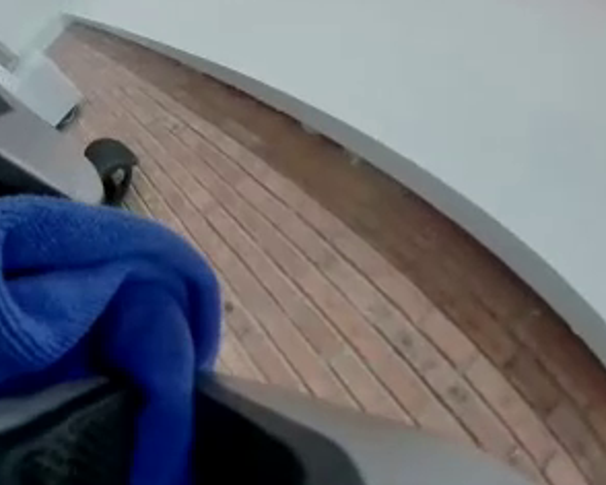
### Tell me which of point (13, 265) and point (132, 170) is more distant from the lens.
My answer is point (132, 170).

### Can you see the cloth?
Yes

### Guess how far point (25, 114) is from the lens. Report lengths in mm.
It's about 86 mm away.

